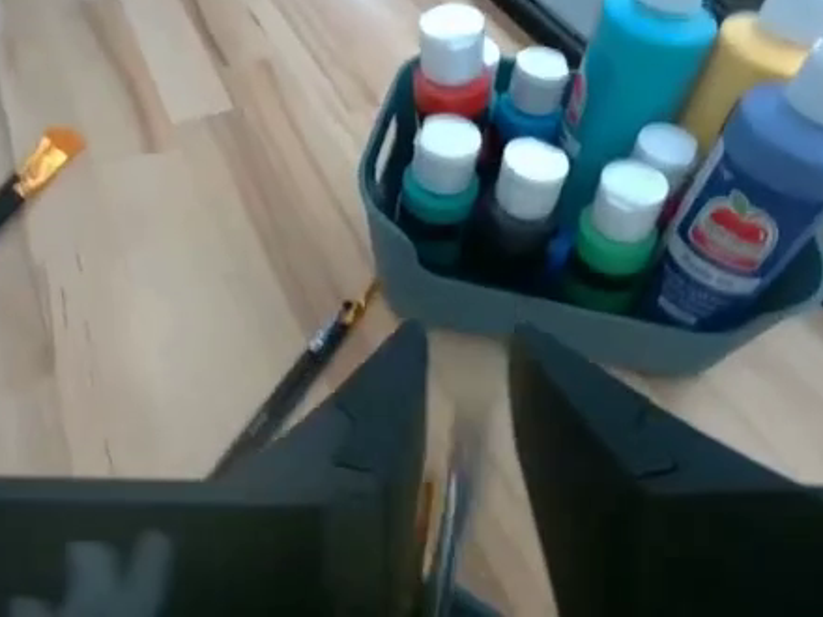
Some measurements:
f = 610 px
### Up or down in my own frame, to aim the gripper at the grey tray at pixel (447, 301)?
Move the gripper down.

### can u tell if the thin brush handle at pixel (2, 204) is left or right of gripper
Easy: left.

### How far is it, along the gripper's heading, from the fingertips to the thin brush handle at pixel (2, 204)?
The thin brush handle at pixel (2, 204): 9.0 inches.

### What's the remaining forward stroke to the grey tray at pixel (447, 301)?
Approx. 6.4 inches.

